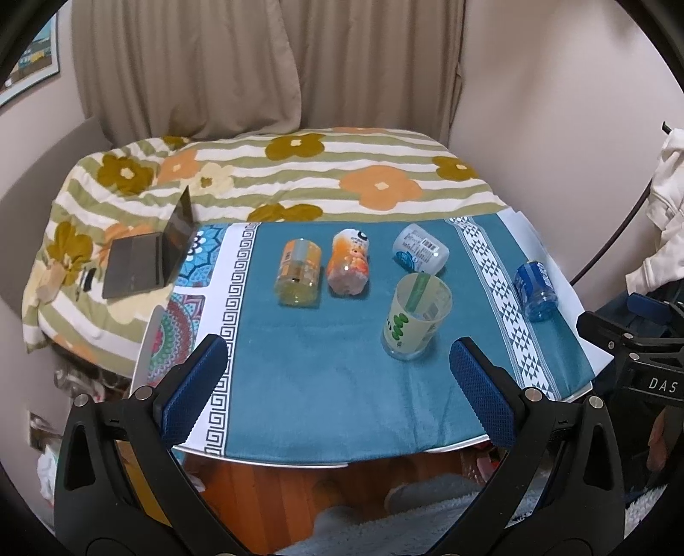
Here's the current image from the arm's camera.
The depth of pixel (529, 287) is 14 inches.
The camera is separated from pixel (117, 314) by 21 inches.
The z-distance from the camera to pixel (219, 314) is 14 inches.
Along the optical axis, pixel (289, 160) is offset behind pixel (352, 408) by 29 inches.
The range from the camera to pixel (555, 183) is 28 inches.
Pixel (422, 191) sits 36 inches from the camera.
